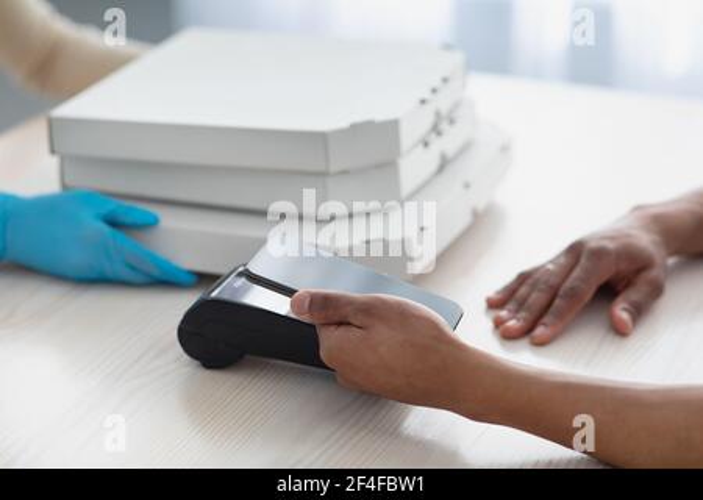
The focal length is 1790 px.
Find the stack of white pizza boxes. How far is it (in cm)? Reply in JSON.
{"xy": [285, 147], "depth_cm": 158.1}
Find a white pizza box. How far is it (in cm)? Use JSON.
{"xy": [264, 103], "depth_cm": 164.1}
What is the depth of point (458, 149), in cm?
175.7
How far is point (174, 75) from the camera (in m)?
1.739
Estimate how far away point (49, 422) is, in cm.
140.2
